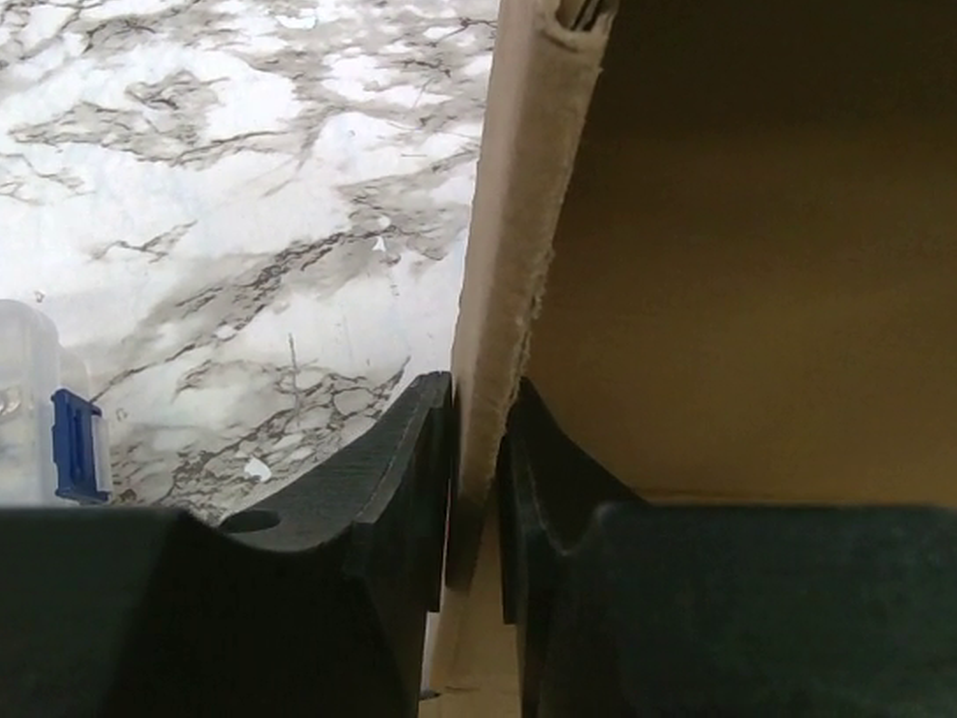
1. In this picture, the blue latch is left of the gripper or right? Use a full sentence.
For alignment with the blue latch, the direction of travel is left.
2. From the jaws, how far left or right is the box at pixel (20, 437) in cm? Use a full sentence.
The lateral offset of the box at pixel (20, 437) from the gripper fingertips is 13.6 cm to the left.
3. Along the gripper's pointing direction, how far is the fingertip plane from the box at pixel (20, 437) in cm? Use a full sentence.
Along where the gripper points, the separation between its tips and the box at pixel (20, 437) is 1.7 cm.
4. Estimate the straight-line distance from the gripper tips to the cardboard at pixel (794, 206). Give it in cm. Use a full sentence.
Measured from the fingertips, the cardboard is 7.9 cm away.
